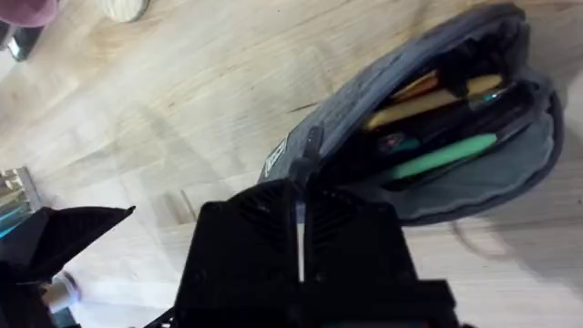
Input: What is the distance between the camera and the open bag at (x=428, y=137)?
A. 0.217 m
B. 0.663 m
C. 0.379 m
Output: A
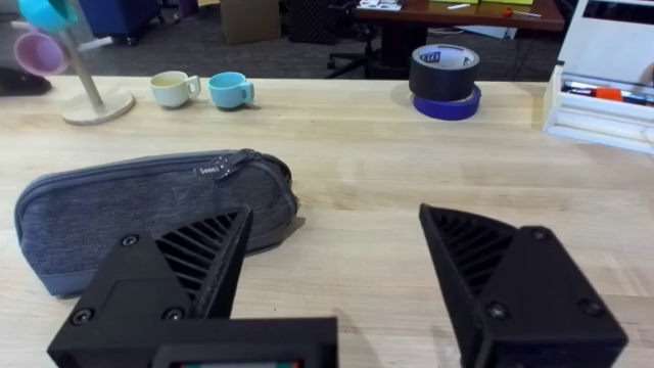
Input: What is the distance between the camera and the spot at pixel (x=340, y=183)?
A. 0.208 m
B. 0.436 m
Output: B
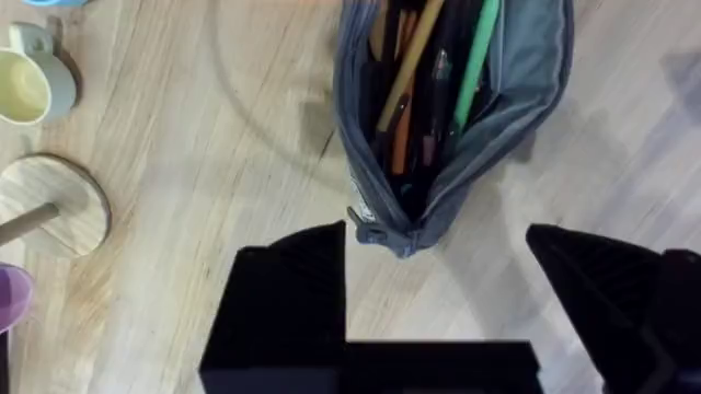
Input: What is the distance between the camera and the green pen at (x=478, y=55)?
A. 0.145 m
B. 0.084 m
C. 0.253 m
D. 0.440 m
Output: C
